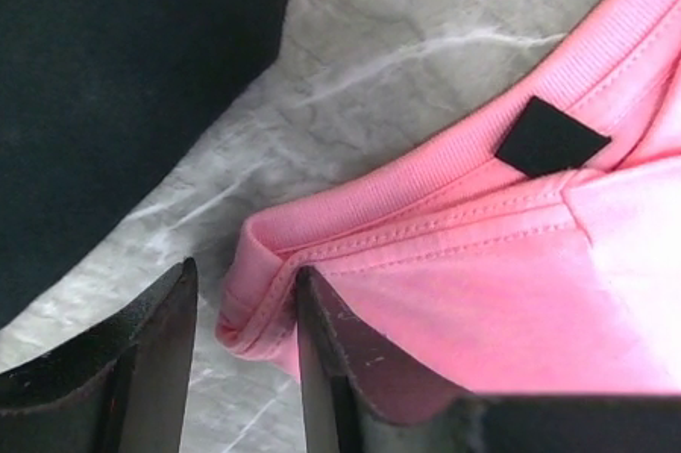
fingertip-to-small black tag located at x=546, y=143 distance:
8cm.
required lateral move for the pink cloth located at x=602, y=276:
Right.
